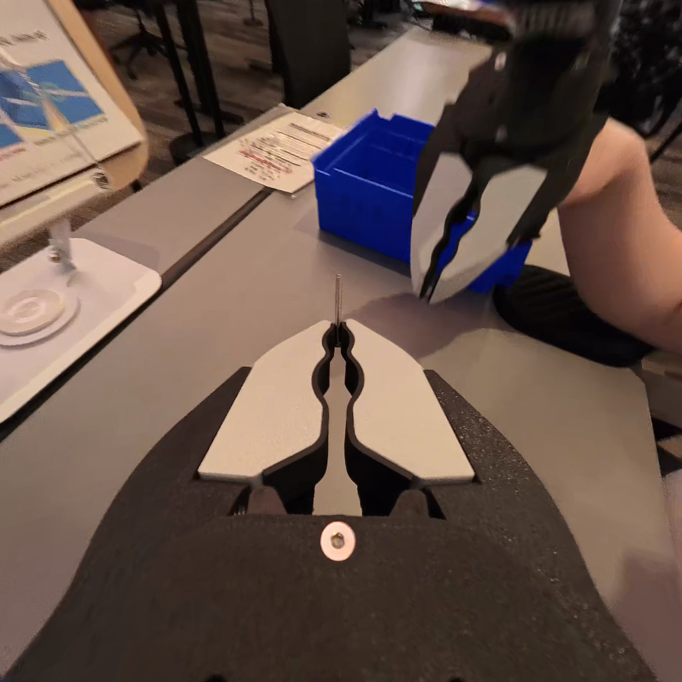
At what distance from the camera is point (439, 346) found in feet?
1.13

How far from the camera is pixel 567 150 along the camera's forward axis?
0.502ft

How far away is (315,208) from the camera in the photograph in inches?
18.53

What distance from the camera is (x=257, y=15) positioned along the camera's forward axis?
11.972 ft

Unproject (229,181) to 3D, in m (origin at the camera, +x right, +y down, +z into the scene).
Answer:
(-0.191, -0.274, 0.491)

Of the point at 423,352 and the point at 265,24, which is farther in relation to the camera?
the point at 265,24

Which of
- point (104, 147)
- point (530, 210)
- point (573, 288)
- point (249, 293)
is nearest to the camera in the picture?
point (530, 210)

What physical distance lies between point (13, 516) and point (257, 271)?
31.5 centimetres

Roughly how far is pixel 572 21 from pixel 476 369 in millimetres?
275

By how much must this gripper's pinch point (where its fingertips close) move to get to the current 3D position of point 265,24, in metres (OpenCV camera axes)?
(-0.918, -3.867, 3.356)

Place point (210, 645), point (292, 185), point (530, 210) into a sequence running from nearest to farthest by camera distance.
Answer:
1. point (210, 645)
2. point (530, 210)
3. point (292, 185)

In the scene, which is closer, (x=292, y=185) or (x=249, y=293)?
(x=249, y=293)

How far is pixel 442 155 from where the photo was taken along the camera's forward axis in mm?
185

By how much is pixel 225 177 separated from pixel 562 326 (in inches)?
22.12

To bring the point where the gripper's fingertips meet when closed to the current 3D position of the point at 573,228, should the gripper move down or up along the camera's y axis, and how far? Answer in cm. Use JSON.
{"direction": "up", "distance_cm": 10.0}

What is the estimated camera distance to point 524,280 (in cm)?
39.5

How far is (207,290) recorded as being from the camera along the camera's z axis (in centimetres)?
35.9

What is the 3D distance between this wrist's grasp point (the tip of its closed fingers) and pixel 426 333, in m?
0.23

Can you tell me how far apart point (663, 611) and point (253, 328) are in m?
0.44

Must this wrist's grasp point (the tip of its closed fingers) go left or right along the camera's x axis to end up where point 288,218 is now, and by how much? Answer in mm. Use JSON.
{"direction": "left", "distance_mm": 81}

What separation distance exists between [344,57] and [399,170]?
1.02 m

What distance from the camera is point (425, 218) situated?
191mm

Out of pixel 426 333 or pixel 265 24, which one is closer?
pixel 426 333

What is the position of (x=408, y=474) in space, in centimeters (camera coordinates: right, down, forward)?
(1.5, 3.0, 6.4)

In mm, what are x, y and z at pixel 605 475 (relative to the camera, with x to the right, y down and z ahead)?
(260, 132, 281)

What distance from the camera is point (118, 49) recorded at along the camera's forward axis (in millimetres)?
2435

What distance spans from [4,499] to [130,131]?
1.053 ft
